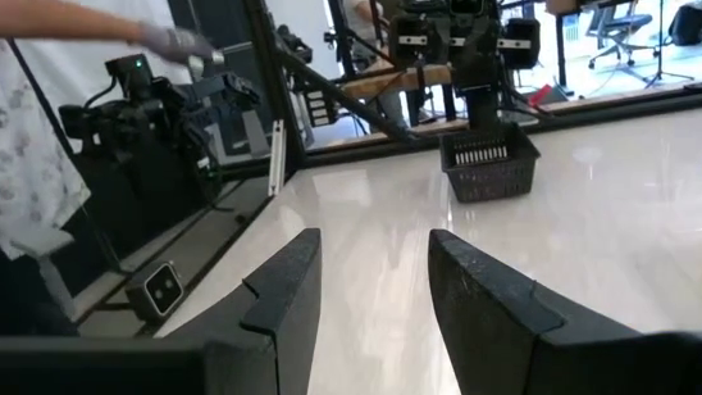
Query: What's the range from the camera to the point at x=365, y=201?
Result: Approx. 64.0 centimetres.
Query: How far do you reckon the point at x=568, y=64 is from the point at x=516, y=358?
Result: Approx. 405.6 centimetres.
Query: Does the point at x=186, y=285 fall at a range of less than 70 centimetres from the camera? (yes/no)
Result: Yes.
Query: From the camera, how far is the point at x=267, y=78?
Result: Approx. 79.5 centimetres.
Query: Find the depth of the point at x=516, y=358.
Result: Approx. 6.6 centimetres.
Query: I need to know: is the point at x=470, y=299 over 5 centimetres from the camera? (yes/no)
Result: Yes.
